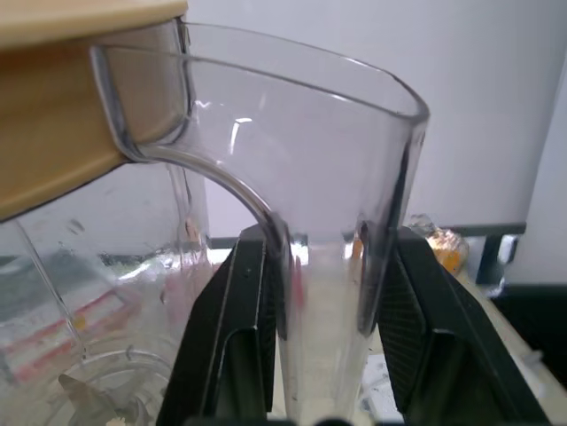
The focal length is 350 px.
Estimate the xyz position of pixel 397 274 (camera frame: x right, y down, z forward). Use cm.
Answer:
(2.4, 1.3, 7.1)

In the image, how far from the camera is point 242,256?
7.2cm

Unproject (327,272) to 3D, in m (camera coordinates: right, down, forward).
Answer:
(0.010, 0.012, 0.073)

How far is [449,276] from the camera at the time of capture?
6.9cm

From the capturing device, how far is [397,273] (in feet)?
0.233

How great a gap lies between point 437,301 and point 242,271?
3.7 centimetres

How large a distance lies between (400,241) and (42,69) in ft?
0.262

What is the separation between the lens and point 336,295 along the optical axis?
0.072 m

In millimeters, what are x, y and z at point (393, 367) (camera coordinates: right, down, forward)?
(24, 33, 74)

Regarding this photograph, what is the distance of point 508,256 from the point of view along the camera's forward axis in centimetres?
83.6

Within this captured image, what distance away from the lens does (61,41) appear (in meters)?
0.066

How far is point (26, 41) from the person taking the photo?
0.205ft

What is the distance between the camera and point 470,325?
0.061 metres

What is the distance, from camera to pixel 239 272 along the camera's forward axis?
0.226 ft
